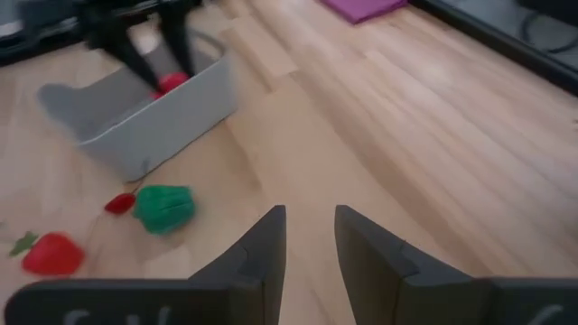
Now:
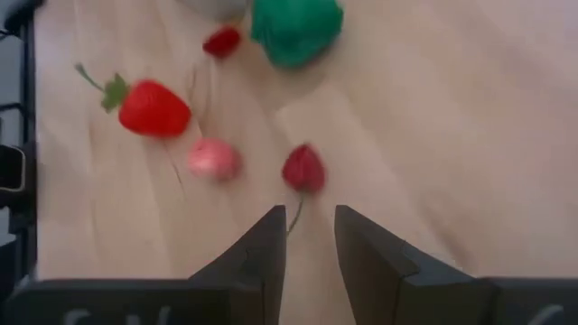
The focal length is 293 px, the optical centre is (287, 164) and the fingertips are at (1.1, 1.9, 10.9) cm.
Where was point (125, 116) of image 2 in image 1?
[29, 259]
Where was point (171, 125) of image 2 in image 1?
[66, 265]
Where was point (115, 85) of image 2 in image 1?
[25, 238]
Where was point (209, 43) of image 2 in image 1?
[109, 207]
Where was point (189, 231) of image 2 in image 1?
out of view
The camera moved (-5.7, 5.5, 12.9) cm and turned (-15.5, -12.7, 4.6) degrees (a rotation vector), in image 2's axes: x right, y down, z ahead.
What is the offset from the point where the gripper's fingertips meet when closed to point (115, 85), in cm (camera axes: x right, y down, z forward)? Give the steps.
Match in image 1: (25, 238)
Lens distortion: small
With the camera's turn undone = (25, 238) rotated by (15.5, 12.7, -4.6) degrees = (133, 167)
Disparity in y = 167 - 85 = 82 px
Pixels from centre = 167 - 164 = 3 px
Depth = (focal length * move down - pixels from centre * move ahead) / disparity = (293 * 5.5 - 3 * 12.9) / 82 = (1611.5 - 38.7) / 82 = 1572.8 / 82 = 19.2 cm
Right of the camera = (x - centre x) * depth / focal length = (115 - 287) * 19.2 / 293 = -11.3 cm
Down from the camera = (y - centre y) * depth / focal length = (85 - 164) * 19.2 / 293 = -5.2 cm
From the fingertips = (right, down, depth) - fingertips = (-11.3, -5.2, 19.2) - (1.1, 1.9, 10.9) = (-12.4, -7.1, 8.3) cm
If I closed now, would that point be between the fingertips? no
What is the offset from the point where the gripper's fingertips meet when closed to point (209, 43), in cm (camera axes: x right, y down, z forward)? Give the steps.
Match in image 1: (109, 207)
Lens distortion: small
With the camera's turn undone = (109, 207) rotated by (15.5, 12.7, -4.6) degrees = (190, 137)
Disparity in y = 137 - 43 = 94 px
Pixels from centre = 137 - 164 = -27 px
Depth = (focal length * move down - pixels from centre * move ahead) / disparity = (293 * 5.5 - (-27) * 12.9) / 94 = (1611.5 - (-348.3)) / 94 = 1959.8 / 94 = 20.8 cm
Right of the camera = (x - centre x) * depth / focal length = (209 - 287) * 20.8 / 293 = -5.5 cm
Down from the camera = (y - centre y) * depth / focal length = (43 - 164) * 20.8 / 293 = -8.6 cm
From the fingertips = (right, down, depth) - fingertips = (-5.5, -8.6, 20.8) - (1.1, 1.9, 10.9) = (-6.6, -10.5, 9.9) cm
If I closed now, would that point be between the fingertips? no
